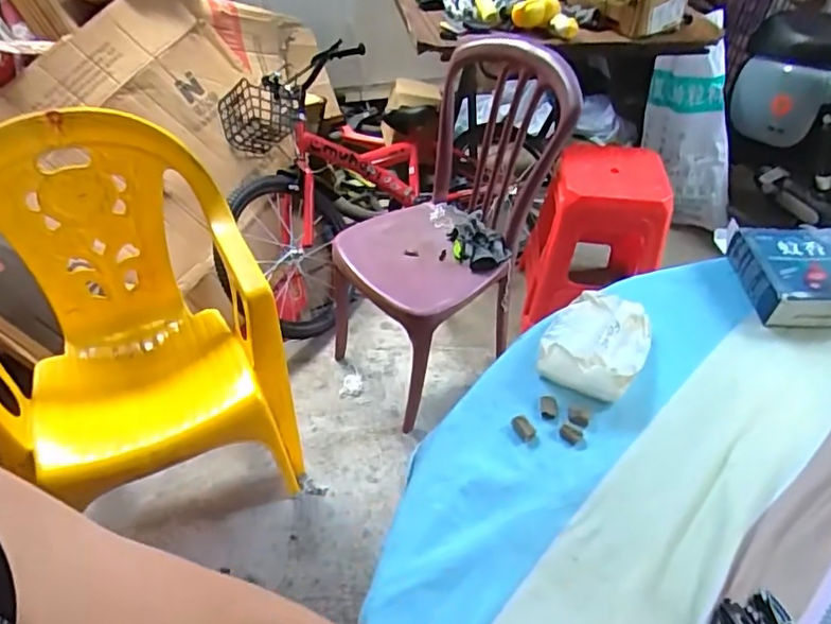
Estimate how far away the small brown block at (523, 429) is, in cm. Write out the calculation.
Edges: (514, 417), (533, 440)
True span ≈ 3.2 cm
Span in the image = sqrt((533 - 514)^2 + (440 - 417)^2) = 30 px
Focal length ≈ 600 px
Depth = focal length * true span / span in the image = 600 * 3.2 / 30 = 64.0 cm
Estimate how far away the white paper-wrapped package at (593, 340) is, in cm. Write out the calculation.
Edges: (547, 327), (644, 364)
True span ≈ 12.3 cm
Span in the image = sqrt((644 - 547)^2 + (364 - 327)^2) = 104 px
Depth = focal length * true span / span in the image = 600 * 12.3 / 104 = 71.0 cm
